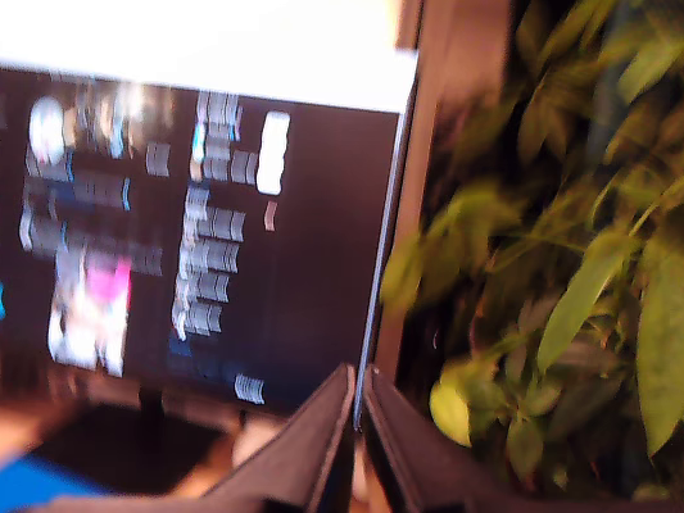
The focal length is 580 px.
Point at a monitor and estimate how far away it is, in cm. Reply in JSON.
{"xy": [163, 214], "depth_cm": 55.2}
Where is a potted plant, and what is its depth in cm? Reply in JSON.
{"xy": [590, 281], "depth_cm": 30.1}
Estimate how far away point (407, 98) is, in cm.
48.7
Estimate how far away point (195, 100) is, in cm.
53.4
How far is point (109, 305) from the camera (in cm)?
57.5
